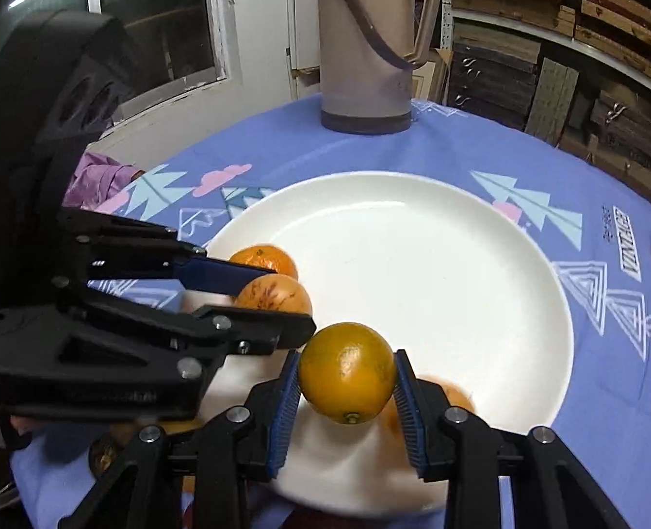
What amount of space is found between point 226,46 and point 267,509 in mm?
1570

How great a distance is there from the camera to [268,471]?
0.062 meters

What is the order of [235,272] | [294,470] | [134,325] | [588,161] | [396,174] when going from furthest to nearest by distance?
[588,161], [396,174], [235,272], [294,470], [134,325]

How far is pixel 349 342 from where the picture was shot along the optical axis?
10.2 centimetres

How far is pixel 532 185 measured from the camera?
1.041ft

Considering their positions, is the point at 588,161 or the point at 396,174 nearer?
the point at 396,174

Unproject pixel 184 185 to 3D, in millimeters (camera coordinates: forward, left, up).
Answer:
(360, 190, 108)

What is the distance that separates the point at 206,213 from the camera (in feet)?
1.005

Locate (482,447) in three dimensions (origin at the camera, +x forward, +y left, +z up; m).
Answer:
(0.056, -0.039, -0.045)

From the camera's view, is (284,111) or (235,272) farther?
(284,111)

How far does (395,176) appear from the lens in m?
0.256

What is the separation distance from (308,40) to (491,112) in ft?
3.239

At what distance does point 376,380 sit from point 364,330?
0.020m

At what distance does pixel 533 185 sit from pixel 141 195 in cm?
53.3

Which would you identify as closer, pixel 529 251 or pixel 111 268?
pixel 111 268

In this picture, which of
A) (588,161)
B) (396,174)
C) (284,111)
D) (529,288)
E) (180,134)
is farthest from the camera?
(180,134)

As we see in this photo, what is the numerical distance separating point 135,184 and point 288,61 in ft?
4.232

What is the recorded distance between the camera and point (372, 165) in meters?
0.351

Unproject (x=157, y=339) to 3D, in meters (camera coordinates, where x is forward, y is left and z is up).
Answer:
(0.081, 0.053, -0.023)

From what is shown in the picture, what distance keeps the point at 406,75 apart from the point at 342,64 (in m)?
0.100

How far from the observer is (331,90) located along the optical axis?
16.42 inches

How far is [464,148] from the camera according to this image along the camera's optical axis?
1.271 ft

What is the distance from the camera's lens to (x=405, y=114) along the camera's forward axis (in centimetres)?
43.4
